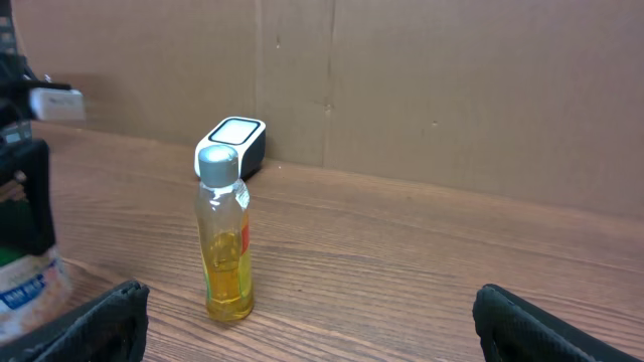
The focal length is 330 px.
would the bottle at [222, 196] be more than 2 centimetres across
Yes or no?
yes
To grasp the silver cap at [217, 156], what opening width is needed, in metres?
Around 0.029 metres across.
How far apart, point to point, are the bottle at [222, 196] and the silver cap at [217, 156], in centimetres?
Around 3.3 centimetres.
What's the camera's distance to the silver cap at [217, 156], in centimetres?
25.4 centimetres or so.
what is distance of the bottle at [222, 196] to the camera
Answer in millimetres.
Estimated at 263 millimetres.
